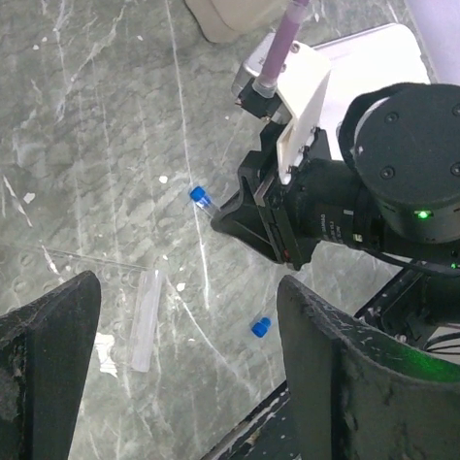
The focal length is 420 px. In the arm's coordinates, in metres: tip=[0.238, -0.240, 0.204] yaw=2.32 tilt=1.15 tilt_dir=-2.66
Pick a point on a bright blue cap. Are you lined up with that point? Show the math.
Bright blue cap: pixel (261, 326)
Where the gripper would land if it went straight down: (64, 294)
Gap right in the image: about 0.176 m
Gap up in the image: about -0.024 m
Image right, in the arm's axes = (cos(yaw), sin(yaw)) = (cos(2.32), sin(2.32)) = (-0.681, 0.732)
Image up, in the arm's axes = (-sin(yaw), cos(yaw)) = (-0.732, -0.681)
Move = gap right * image right + gap up * image up = 0.176 * (-0.681, 0.732) + (-0.024) * (-0.732, -0.681) = (-0.102, 0.145) m
New position = tip + move = (0.238, -0.240) + (-0.102, 0.145) = (0.136, -0.095) m
Distance to move = sqrt((-0.102)^2 + 0.145^2) = 0.177 m
Lined up (within 0.02 m)? 0.177 >= 0.02, so no
